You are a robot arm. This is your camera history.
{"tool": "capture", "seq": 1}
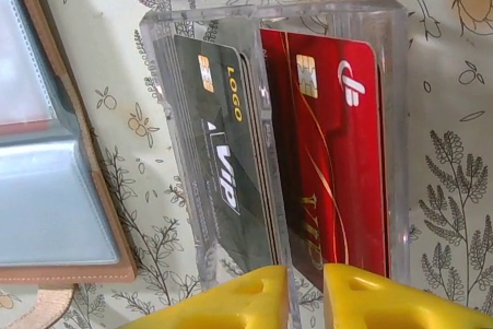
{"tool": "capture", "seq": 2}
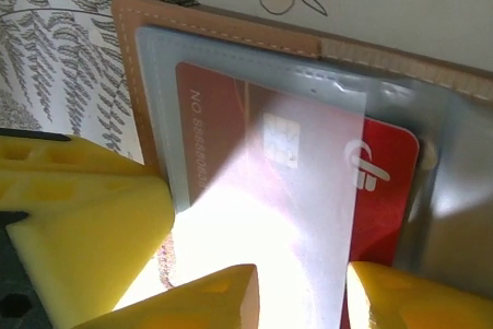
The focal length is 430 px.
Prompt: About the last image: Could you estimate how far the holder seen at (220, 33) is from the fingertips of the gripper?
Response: 5.7 centimetres

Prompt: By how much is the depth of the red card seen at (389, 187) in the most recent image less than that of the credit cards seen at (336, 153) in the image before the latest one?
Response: 3.4 centimetres

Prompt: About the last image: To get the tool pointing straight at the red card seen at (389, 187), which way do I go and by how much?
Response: right by 1.5 centimetres; up by 2.8 centimetres

